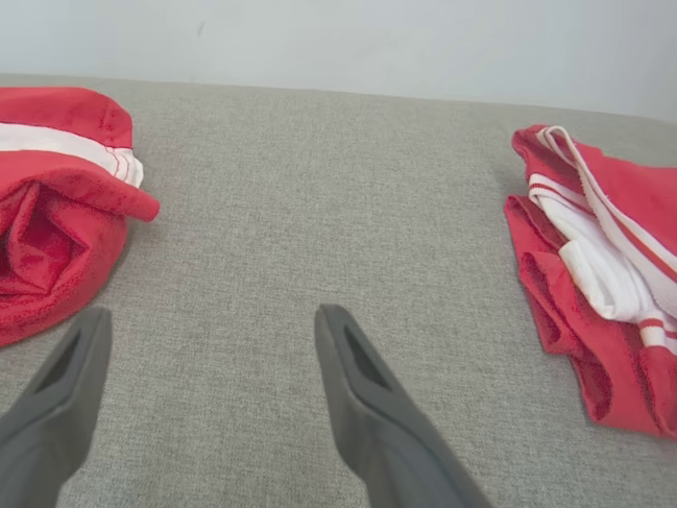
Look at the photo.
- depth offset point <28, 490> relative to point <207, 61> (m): -0.520
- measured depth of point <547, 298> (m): 0.252
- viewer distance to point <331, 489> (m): 0.180
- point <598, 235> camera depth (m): 0.279
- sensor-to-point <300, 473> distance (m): 0.182
